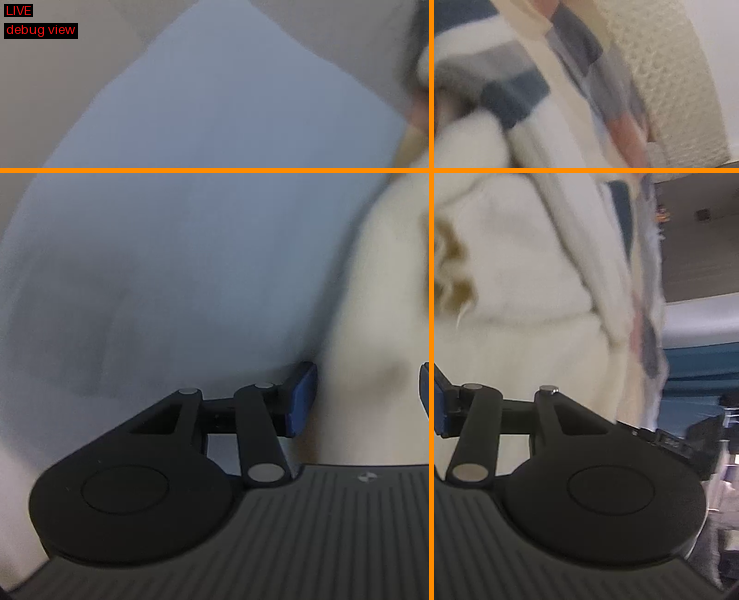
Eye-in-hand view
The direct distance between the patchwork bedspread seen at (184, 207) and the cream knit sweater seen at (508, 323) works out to 210 mm.
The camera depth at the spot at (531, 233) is 245 mm.
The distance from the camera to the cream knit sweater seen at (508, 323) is 228 mm.
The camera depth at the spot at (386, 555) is 41 mm.
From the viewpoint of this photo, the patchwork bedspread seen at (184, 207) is 136 mm away.
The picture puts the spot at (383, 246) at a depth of 167 mm.
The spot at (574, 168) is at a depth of 285 mm.
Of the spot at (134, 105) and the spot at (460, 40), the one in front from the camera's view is the spot at (134, 105).
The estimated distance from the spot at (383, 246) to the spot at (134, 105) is 146 mm.
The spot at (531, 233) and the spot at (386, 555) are 251 mm apart.
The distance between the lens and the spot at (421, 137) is 236 mm.
